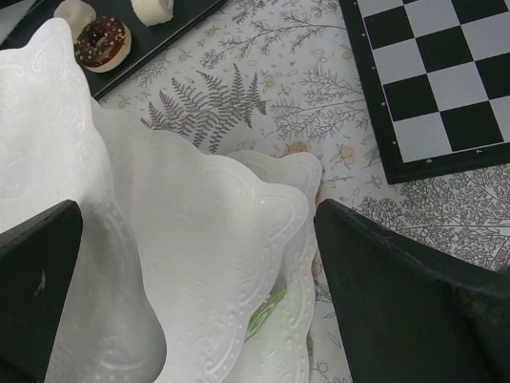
How far from the camera would you say the chocolate doughnut is, in cm? A rough figure will do.
48

Identify whether the chocolate doughnut is left or right of the gripper in the image.
left

